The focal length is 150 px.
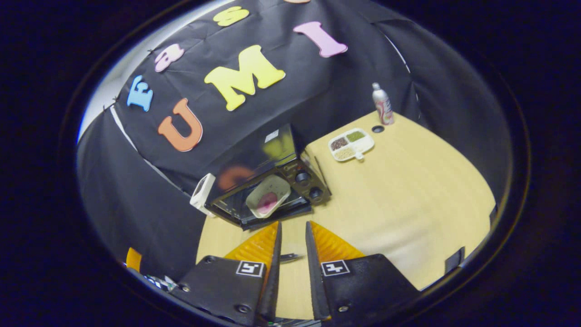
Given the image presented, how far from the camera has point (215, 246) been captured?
481 millimetres

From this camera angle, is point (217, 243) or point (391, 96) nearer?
point (217, 243)

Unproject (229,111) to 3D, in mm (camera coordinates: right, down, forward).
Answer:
(-307, -312, 631)

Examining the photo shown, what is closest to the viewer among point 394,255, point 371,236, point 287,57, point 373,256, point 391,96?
point 373,256

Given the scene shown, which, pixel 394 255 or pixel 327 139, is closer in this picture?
pixel 394 255

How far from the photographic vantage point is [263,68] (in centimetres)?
51.7

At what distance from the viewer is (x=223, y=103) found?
602mm

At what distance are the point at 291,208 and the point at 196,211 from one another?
0.81 metres

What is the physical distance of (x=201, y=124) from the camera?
64.2 centimetres

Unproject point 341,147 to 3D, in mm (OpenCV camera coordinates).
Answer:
(188, -84, 519)

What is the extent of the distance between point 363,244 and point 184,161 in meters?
1.00

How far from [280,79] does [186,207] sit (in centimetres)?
102.8

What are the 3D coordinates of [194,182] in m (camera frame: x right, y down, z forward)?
(-0.669, 0.123, 0.829)

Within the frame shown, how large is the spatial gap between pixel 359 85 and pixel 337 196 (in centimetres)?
62.5

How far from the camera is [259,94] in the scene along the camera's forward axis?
1.947 feet

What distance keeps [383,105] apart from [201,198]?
0.86 metres

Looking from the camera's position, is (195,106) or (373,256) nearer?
(373,256)

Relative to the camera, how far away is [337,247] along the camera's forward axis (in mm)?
86

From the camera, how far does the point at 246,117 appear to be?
2.159 feet

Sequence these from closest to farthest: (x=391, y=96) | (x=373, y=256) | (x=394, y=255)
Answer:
(x=373, y=256), (x=394, y=255), (x=391, y=96)

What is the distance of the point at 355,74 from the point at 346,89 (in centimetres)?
11.4

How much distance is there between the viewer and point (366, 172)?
15.61 inches

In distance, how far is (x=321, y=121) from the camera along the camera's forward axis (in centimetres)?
68.8
